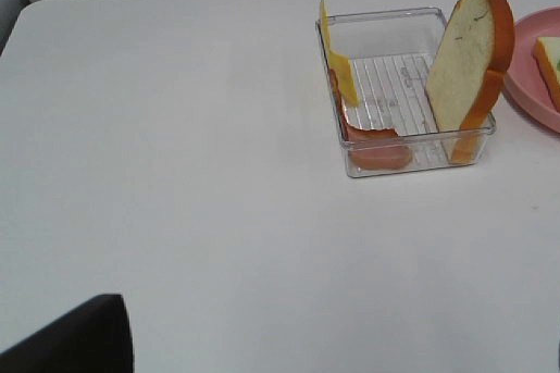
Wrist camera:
1. What depth does the camera see the bread slice @ (470, 66) at? Round it.
45 centimetres
2. Please report the left/right offset of the bread slice @ (470, 66) from the gripper. Round it.
11 centimetres right
